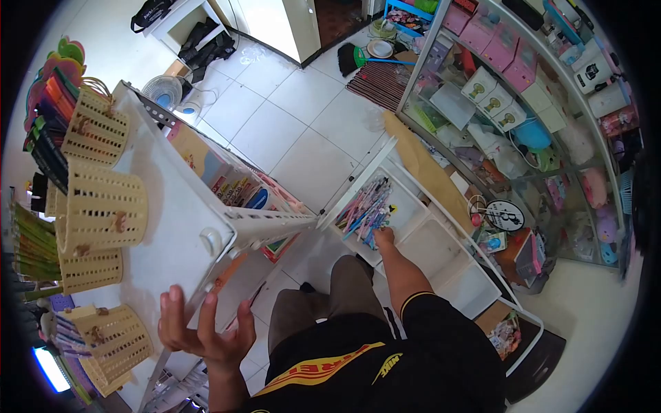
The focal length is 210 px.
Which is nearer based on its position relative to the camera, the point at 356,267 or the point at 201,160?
the point at 201,160

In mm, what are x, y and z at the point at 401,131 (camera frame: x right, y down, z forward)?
(441, -412, 1137)

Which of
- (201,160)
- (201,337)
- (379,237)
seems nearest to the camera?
(201,337)

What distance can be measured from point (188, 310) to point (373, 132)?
4.211 ft

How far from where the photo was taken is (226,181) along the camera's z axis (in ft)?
1.465

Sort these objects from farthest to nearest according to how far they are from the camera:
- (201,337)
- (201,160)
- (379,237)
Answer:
1. (379,237)
2. (201,160)
3. (201,337)

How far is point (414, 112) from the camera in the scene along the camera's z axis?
1.042 metres

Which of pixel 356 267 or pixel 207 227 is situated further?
pixel 356 267

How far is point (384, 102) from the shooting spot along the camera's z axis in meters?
1.237

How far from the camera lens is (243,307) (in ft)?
0.668

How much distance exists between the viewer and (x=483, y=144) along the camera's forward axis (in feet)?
2.573

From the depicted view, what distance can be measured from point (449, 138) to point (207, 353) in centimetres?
128.0

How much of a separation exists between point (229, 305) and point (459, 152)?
51.74 inches

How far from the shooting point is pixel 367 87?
124.4cm

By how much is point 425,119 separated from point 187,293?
1.220 meters

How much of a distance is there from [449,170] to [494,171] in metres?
0.319

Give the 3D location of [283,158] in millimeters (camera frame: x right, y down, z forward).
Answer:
(-258, -264, 1267)

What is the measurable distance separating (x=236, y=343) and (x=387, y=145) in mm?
419

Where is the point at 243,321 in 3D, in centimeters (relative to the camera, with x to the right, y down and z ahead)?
(-9.5, 13.9, 20.5)

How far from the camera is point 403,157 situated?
3.736 feet

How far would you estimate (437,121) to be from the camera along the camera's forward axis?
0.969m

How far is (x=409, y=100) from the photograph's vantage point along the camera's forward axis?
1.028 m

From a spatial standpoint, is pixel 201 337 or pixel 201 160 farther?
pixel 201 160
